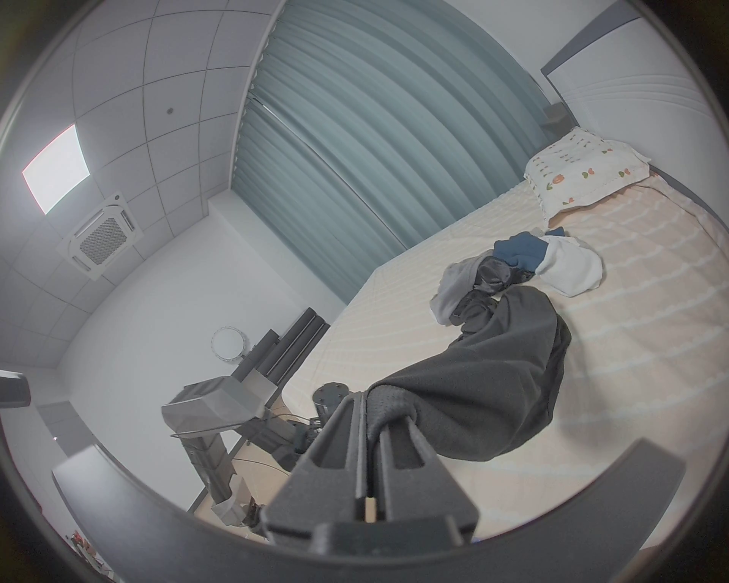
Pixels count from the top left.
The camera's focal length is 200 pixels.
**Question:** For this image, determine the depth of the spot at pixel <360, 333>. (in inches) Digits only.
**Answer:** 41.7

**Question:** How far into the scene is the spot at pixel <321, 145>, counting from the camera? (in inches) Digits only.
**Answer:** 62.7

**Question:** Who's closer to the camera, the spot at pixel <455, 322> or the spot at pixel <321, 257>?
**Answer:** spot at pixel <455, 322>

**Question:** Give the depth of the spot at pixel <448, 221> relative to the camera. (in inches) Digits only.
**Answer:** 61.4

**Question:** Estimate depth: the spot at pixel <513, 154>. (in inches) Digits only.
**Answer:** 38.2

**Question:** Estimate the real-world distance between the spot at pixel <360, 333> and the spot at pixel <321, 257>. (in inches) Digits only.
**Answer:** 76.8

**Question:** What depth does the camera see the spot at pixel <489, 147> at? (in inches) Digits only.
**Answer:** 40.2

**Question:** Not the pixel distance, the real one: how far is the spot at pixel <321, 145> from the spot at pixel <513, 154>? (in inches) Digits only.
**Answer:** 64.0

